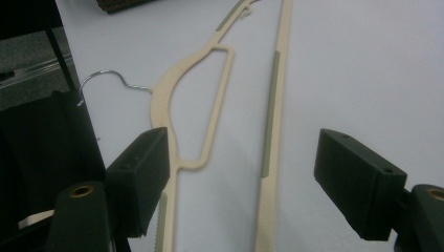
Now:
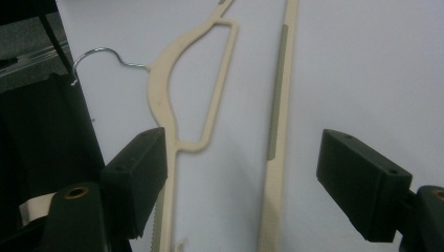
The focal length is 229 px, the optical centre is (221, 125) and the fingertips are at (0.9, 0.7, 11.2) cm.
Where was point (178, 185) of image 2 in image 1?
[179, 202]
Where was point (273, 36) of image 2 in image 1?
[266, 61]
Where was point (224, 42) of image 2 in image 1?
[221, 66]
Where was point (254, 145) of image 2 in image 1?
[250, 163]
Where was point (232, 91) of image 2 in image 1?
[229, 113]
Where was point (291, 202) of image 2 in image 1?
[283, 216]
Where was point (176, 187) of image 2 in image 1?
[177, 205]
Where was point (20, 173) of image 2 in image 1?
[20, 190]
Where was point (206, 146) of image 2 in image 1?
[205, 164]
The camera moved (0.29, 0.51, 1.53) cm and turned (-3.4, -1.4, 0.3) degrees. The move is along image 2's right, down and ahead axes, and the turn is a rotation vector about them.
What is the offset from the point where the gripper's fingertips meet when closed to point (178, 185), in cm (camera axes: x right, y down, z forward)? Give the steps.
Same point in image 1: (179, 202)
Lens distortion: small
Without the rotation = (179, 202) rotated by (3.4, 1.4, -0.3) degrees = (186, 187)
Shift in x = 186 - 178 = 8 px, too small to triangulate
Estimated depth ≈ 16.6 cm
Right of the camera = (x - centre x) * depth / focal length = (178 - 221) * 16.6 / 229 = -3.1 cm
Down from the camera = (y - centre y) * depth / focal length = (185 - 125) * 16.6 / 229 = 4.3 cm
From the fingertips = (right, down, depth) - fingertips = (-3.1, 4.3, 16.6) - (0.9, 0.7, 11.2) = (-4.0, 3.6, 5.4) cm
Between the fingers? no
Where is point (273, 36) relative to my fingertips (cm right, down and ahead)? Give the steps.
Same point in image 1: (266, 61)
Lens distortion: small
Without the rotation = (266, 61) rotated by (3.4, 1.4, -0.3) degrees = (272, 45)
Shift in y = 45 - 36 = 9 px, too small to triangulate
Estimated depth ≈ 23.6 cm
Right of the camera = (x - centre x) * depth / focal length = (273 - 221) * 23.6 / 229 = 5.4 cm
Down from the camera = (y - centre y) * depth / focal length = (36 - 125) * 23.6 / 229 = -9.2 cm
From the fingertips = (right, down, depth) - fingertips = (5.4, -9.2, 23.6) - (0.9, 0.7, 11.2) = (4.5, -9.9, 12.4) cm
Between the fingers? no
